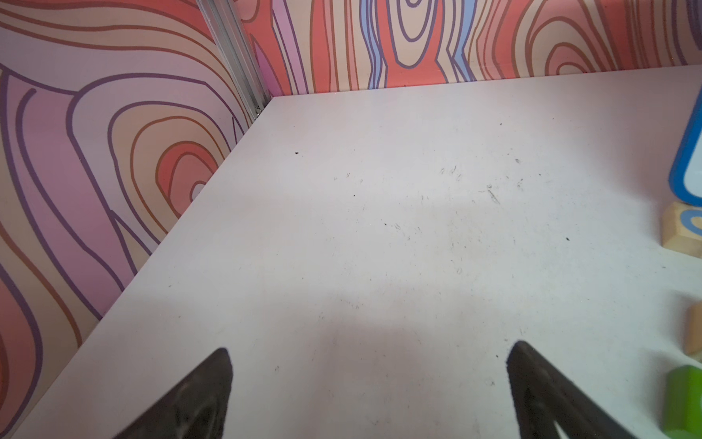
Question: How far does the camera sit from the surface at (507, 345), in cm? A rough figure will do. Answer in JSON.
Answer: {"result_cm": 15}

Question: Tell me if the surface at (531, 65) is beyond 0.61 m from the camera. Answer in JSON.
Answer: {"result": false}

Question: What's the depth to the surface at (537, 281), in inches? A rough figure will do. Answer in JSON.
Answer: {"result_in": 7}

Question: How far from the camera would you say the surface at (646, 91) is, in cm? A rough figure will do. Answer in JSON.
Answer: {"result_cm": 28}

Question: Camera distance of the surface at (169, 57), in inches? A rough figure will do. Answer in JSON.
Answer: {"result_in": 13}

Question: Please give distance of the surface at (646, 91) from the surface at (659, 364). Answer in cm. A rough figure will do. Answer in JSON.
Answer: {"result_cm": 30}

